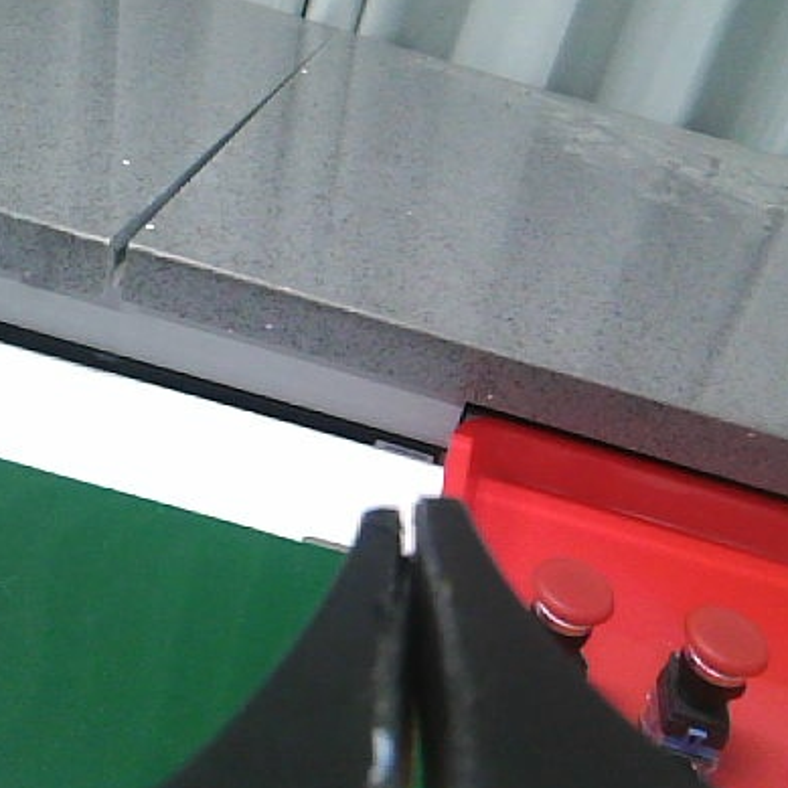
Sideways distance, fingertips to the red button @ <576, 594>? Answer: 0.072 meters right
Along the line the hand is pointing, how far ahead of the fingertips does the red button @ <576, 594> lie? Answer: roughly 0.281 meters
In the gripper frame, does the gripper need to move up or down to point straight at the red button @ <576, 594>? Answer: down
